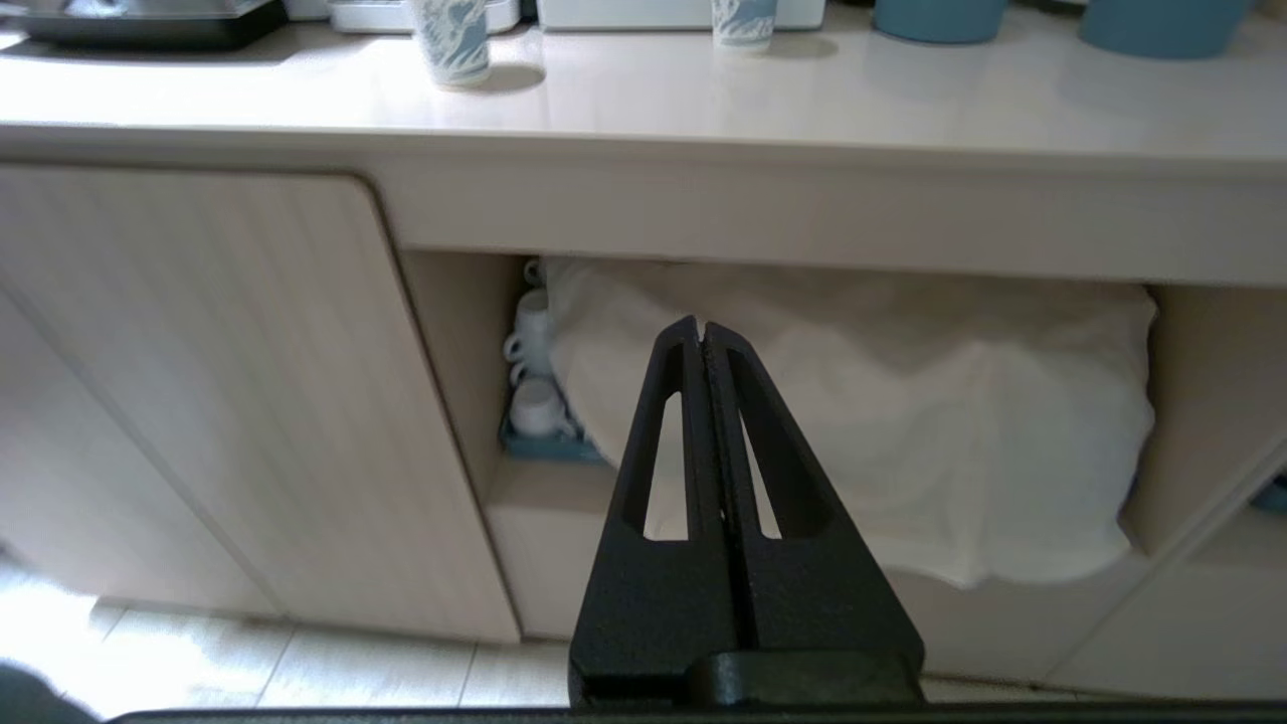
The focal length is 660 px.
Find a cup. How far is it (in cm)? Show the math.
Location: (444, 51)
Endpoints: (418, 44), (486, 39)
Size in the image = sqrt((486 - 418)**2 + (44 - 39)**2) = 68 px
Real size ~ 5.5 cm
Distance from the camera = focal length * real size / size in the image = 660 * 5.5 / 68 = 53.4 cm
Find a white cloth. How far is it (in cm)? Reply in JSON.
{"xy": [958, 380], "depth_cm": 73.7}
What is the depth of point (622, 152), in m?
0.487
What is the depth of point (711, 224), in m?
0.524
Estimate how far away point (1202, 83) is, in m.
0.548
